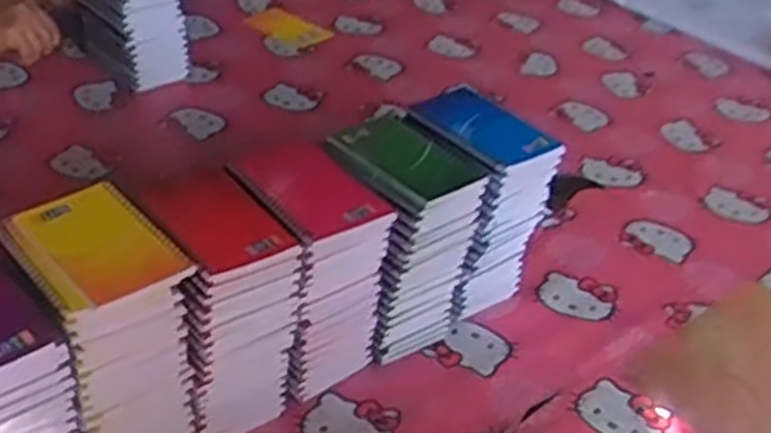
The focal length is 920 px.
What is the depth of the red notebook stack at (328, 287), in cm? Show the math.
Edge pixels: (294, 142), (356, 373)
True size ~ 21.6 cm
Apparent size = sqrt((356 - 294)**2 + (373 - 142)**2) = 239 px
Depth = focal length * true size / apparent size = 920 * 21.6 / 239 = 83.1 cm
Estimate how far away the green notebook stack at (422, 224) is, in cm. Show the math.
Edge pixels: (390, 110), (443, 339)
True size ~ 22.6 cm
Apparent size = sqrt((443 - 390)**2 + (339 - 110)**2) = 235 px
Depth = focal length * true size / apparent size = 920 * 22.6 / 235 = 88.5 cm
